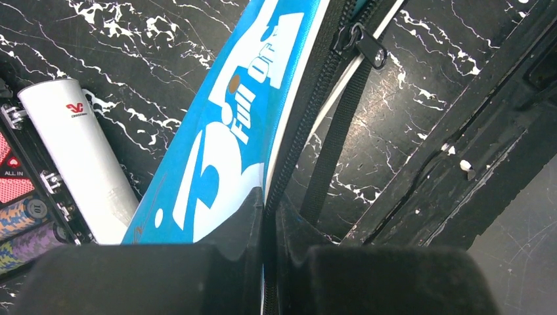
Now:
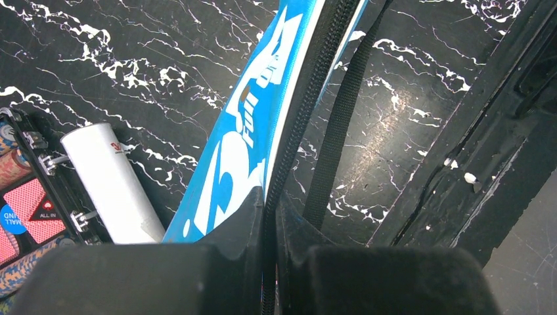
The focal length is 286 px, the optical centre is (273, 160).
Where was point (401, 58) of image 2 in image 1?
[413, 32]
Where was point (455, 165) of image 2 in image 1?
[452, 151]
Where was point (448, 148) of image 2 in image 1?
[447, 133]
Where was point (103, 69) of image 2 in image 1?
[79, 11]
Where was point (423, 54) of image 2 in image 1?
[437, 30]
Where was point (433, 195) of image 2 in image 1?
[426, 179]
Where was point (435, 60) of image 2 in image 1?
[449, 37]
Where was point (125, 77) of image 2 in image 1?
[106, 24]
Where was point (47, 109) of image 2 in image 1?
[11, 53]
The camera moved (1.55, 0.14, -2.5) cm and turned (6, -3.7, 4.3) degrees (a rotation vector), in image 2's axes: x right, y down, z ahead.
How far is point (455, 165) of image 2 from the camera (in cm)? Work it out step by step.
Same point in image 1: (452, 151)
Lens distortion: small
Corrected for the turn = (452, 151) rotated by (-6, 3.7, -4.3) degrees = (479, 167)
Parallax in x = 479 - 455 = 24 px
Pixels from centre = 479 - 273 = 206 px
Depth = (focal length · move right - pixels from centre · move ahead) / parallax = (286 · 1.55 - 206 · (-2.5)) / 24 = (443.3 - (-515)) / 24 = 958.3 / 24 = 39.9 cm
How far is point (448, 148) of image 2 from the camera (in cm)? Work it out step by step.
Same point in image 1: (447, 133)
Lens distortion: small
Corrected for the turn = (447, 133) rotated by (-6, 3.7, -4.3) degrees = (471, 148)
Parallax in x = 471 - 448 = 23 px
Pixels from centre = 471 - 273 = 198 px
Depth = (focal length · move right - pixels from centre · move ahead) / parallax = (286 · 1.55 - 198 · (-2.5)) / 23 = (443.3 - (-495)) / 23 = 938.3 / 23 = 40.8 cm
